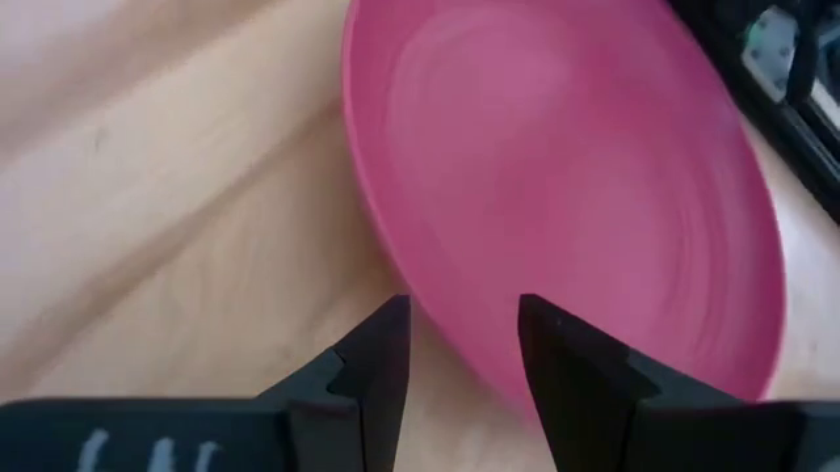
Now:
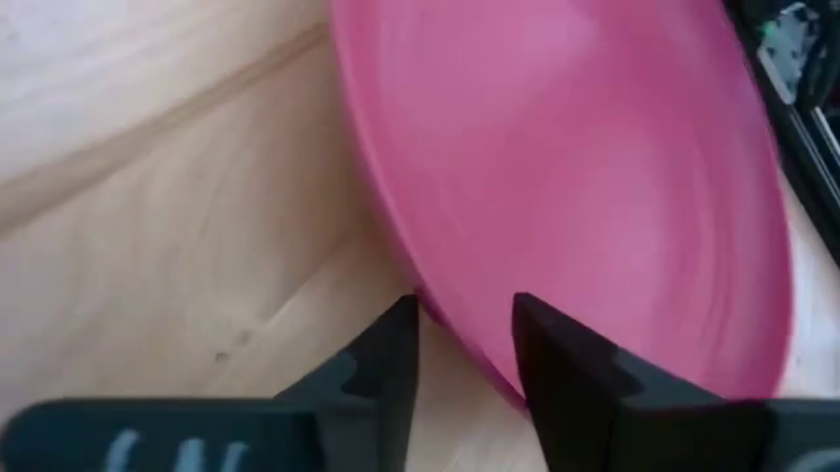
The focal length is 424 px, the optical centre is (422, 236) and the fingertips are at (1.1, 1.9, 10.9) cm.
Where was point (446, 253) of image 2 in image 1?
[441, 278]
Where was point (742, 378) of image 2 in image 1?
[733, 379]
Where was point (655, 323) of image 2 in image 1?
[656, 326]
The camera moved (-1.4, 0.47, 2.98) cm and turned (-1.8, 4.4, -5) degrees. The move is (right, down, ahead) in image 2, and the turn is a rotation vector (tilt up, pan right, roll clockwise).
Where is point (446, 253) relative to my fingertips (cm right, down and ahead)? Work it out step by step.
Match in image 1: (441, 278)
Lens distortion: small
Corrected for the turn = (441, 278) rotated by (1.8, -4.4, 5) degrees = (405, 265)
Parallax in x = 405 - 446 = -41 px
Pixels from centre = 405 - 422 = -17 px
Depth = (focal length · move right - pixels from centre · move ahead) / parallax = (424 · (-1.4) - (-17) · 2.98) / (-41) = (-593.6 - (-50.66)) / (-41) = -542.94 / (-41) = 13.2 cm
Right of the camera = (x - centre x) · depth / focal length = (446 - 422) · 13.2 / 424 = 0.7 cm
Down from the camera = (y - centre y) · depth / focal length = (253 - 236) · 13.2 / 424 = 0.5 cm
Offset = (right, down, depth) - fingertips = (0.7, 0.5, 13.2) - (1.1, 1.9, 10.9) = (-0.4, -1.4, 2.3) cm
Is that point where the fingertips would close? no
